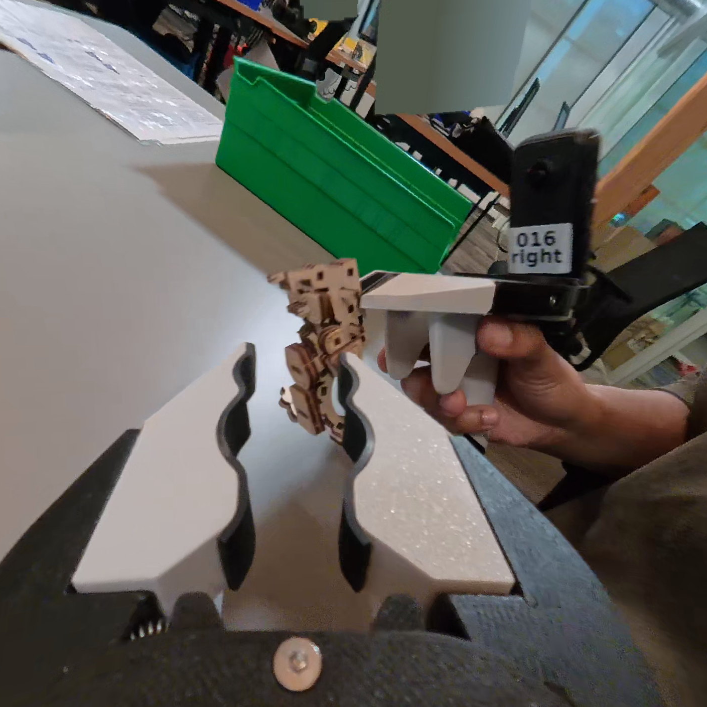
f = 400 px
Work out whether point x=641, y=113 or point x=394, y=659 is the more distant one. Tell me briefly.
As for point x=641, y=113 and point x=394, y=659, the farther away is point x=641, y=113.
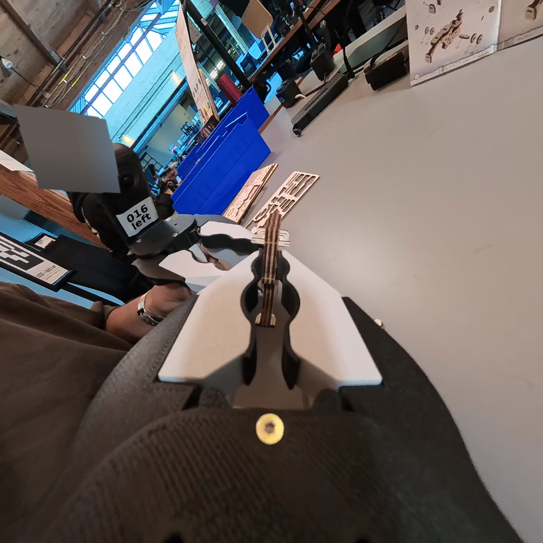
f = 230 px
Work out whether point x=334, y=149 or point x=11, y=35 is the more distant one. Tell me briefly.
As for point x=334, y=149 and point x=11, y=35, the farther away is point x=11, y=35.
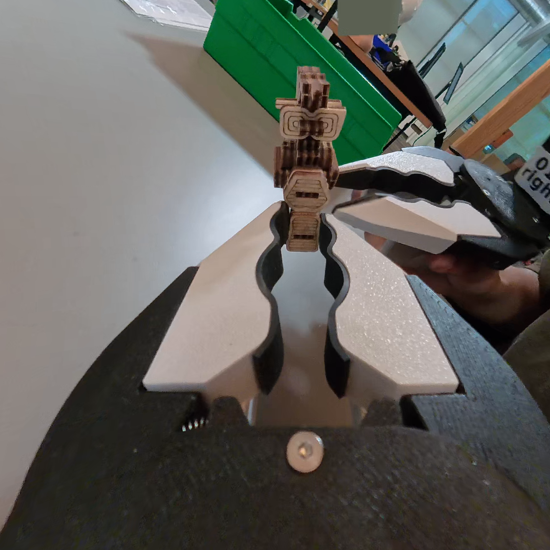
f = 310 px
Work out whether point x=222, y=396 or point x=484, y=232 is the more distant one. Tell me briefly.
As for point x=222, y=396 and point x=484, y=232, the farther away is point x=484, y=232.
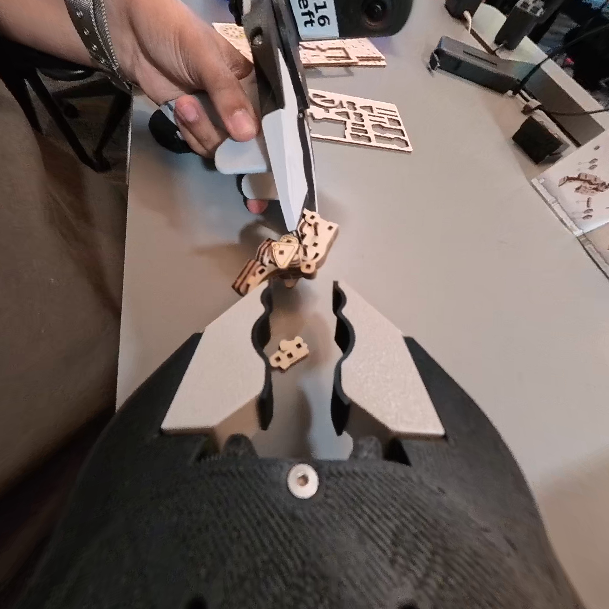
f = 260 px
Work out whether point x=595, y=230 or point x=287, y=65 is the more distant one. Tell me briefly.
As for point x=595, y=230 and point x=287, y=65, the farther away is point x=595, y=230.
